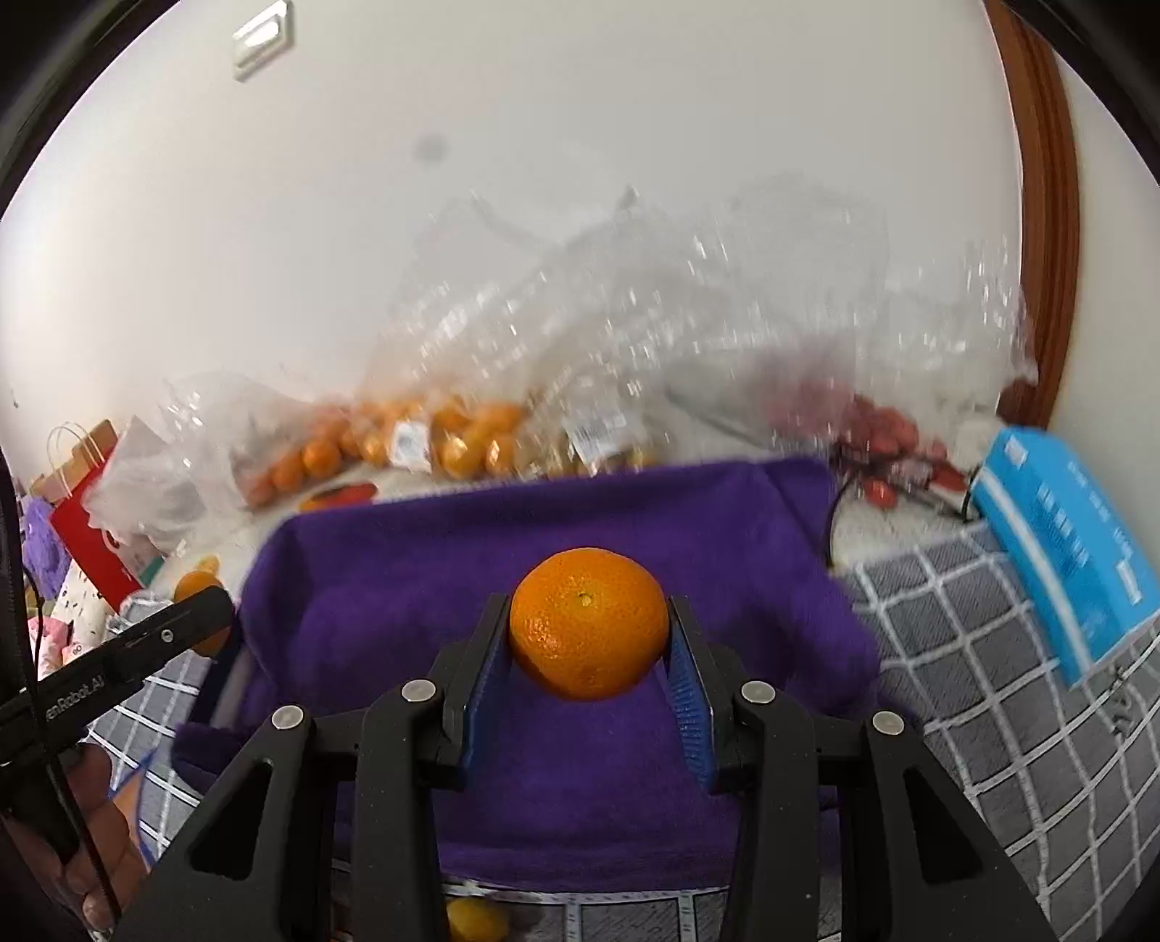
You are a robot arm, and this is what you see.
the depth move for the purple towel near (581, 796) to reach the orange near (589, 613), relative to the camera, is closer
Sliding the purple towel near (581, 796) over to the orange near (589, 613) would move it in the image in this vertical direction: up.
